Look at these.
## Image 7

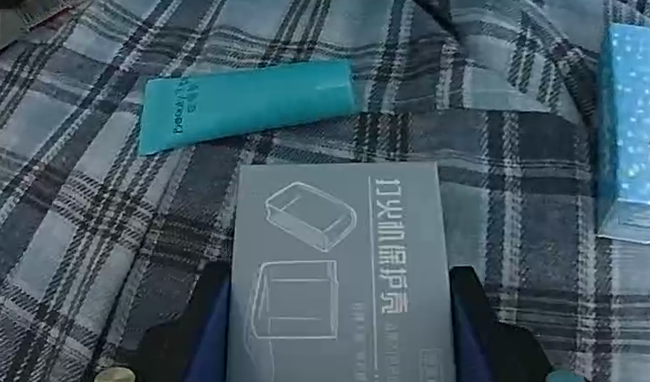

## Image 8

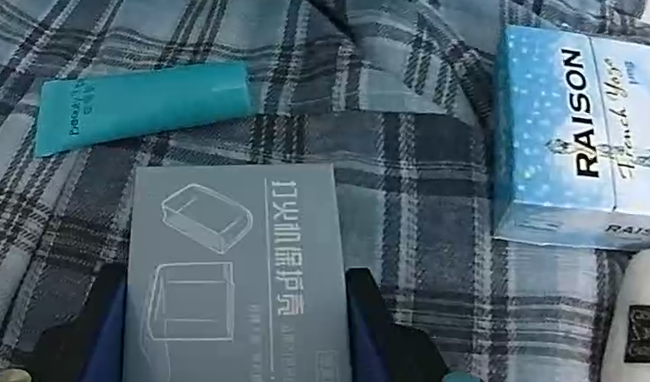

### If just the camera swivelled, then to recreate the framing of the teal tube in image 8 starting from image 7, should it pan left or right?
right

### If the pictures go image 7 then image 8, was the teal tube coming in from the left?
no

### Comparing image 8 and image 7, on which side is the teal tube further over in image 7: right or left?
right

